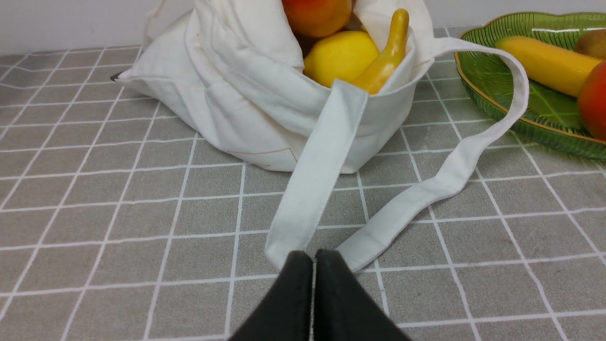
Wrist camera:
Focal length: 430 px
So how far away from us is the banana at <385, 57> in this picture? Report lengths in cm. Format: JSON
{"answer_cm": 32.2}

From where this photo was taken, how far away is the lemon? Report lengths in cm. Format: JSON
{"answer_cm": 34.9}

